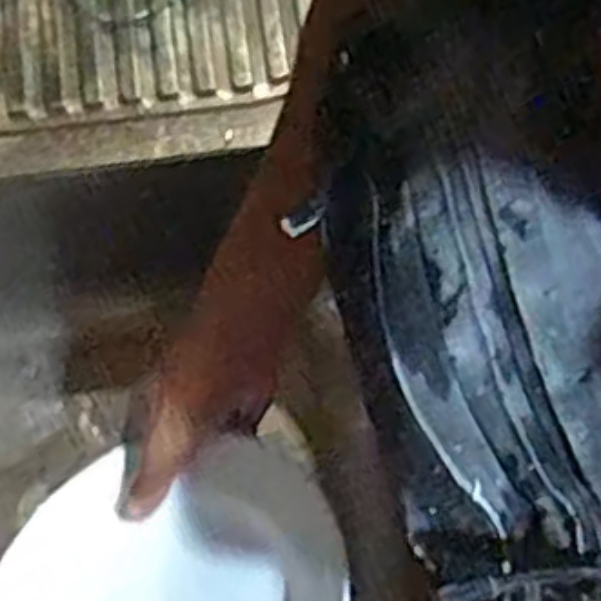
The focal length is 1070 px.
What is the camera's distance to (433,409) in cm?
33.8

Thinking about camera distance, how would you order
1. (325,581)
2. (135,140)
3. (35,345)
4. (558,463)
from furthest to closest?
1. (35,345)
2. (135,140)
3. (325,581)
4. (558,463)

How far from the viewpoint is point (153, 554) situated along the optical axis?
1.991 ft

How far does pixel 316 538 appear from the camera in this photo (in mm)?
581

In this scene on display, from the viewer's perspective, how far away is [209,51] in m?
0.687

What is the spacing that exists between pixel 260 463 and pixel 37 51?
0.995 ft

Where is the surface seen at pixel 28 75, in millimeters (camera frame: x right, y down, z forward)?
(-174, -144, 679)

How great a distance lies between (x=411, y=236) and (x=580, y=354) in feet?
0.206

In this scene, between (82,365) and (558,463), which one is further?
(82,365)

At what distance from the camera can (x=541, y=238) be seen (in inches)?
12.60

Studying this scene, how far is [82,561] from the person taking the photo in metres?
0.612

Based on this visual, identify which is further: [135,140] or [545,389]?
[135,140]

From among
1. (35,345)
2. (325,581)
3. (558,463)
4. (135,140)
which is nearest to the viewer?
(558,463)

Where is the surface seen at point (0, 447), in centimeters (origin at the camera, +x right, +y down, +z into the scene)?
(-22.1, 10.9, 77.8)

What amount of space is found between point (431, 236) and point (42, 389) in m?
0.519

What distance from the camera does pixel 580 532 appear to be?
0.316 metres

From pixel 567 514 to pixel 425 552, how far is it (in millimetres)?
66

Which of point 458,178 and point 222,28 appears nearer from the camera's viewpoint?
point 458,178

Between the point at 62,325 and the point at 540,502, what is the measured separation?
53.1cm

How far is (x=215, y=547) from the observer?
599 millimetres

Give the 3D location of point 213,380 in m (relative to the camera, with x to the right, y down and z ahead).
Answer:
(-0.048, 0.044, 0.582)

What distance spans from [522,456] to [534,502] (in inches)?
0.57

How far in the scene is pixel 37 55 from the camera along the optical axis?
0.684 meters
